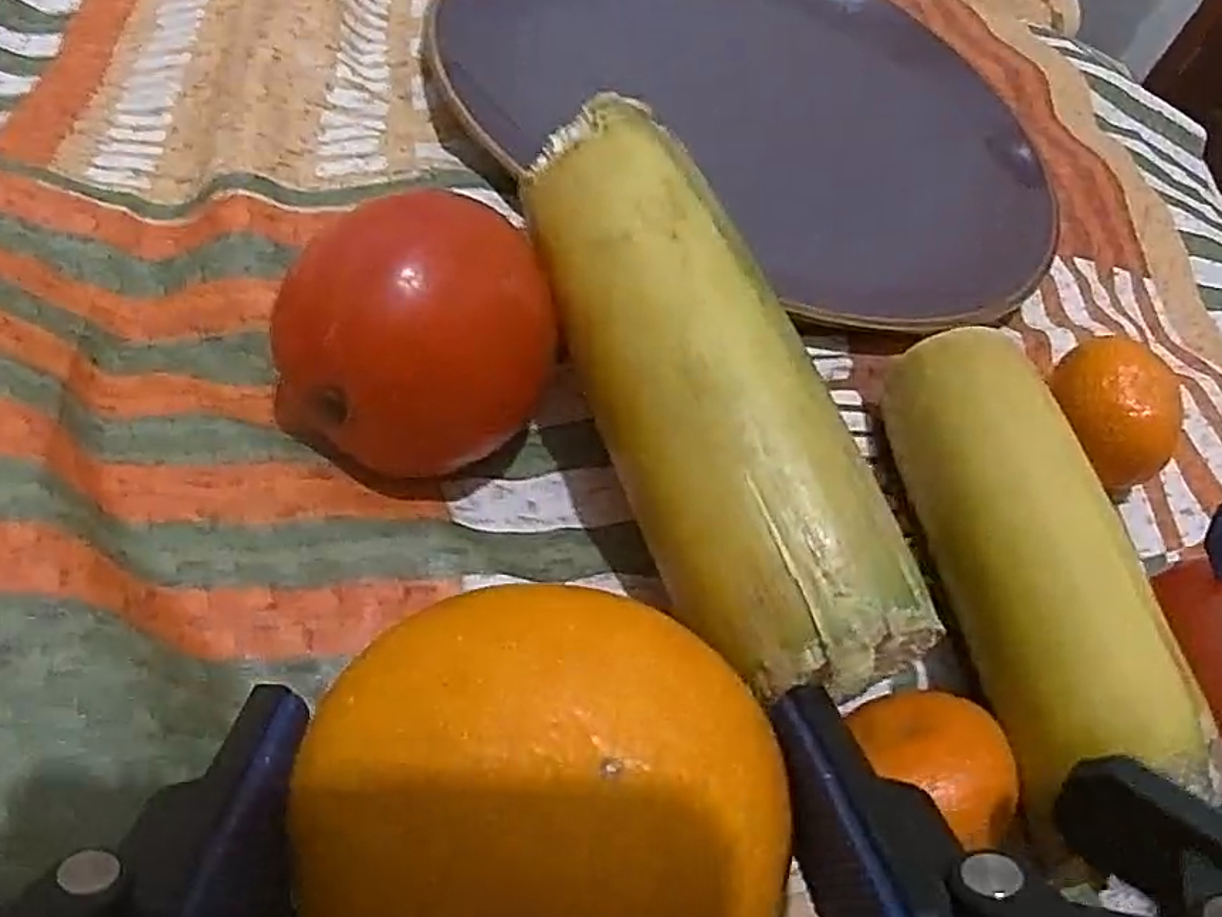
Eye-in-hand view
<question>Which of these is closer to the viewer: the red fruit near (412, 320) or the purple plate?</question>
<answer>the red fruit</answer>
<question>The red fruit near (412, 320) — how wide is it in reality (inches)? Round it. Write numbers in words.</question>
<answer>two inches</answer>
<question>Need depth of the small orange fruit near (1113, 385) from the camera. I need it in inches. Round it. Write numbers in words.</question>
<answer>seven inches</answer>
